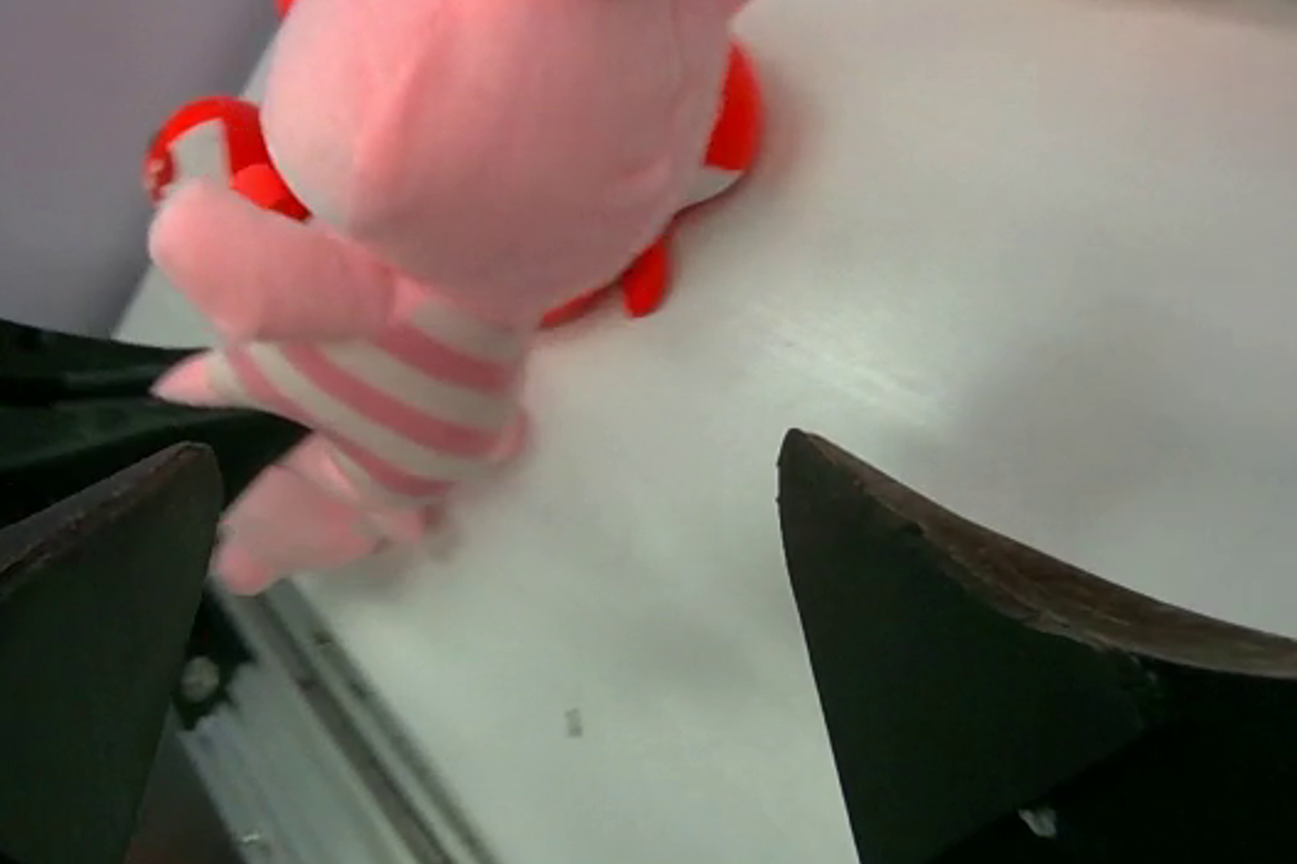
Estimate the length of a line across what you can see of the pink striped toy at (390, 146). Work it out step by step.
Real size ≈ 8.3 cm
Opposite edges: (269, 69), (606, 283)
Size in the image = √((606 − 269)² + (283 − 69)²) = 399 px
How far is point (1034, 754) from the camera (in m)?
0.074
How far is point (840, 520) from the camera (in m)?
0.120
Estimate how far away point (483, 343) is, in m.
0.224
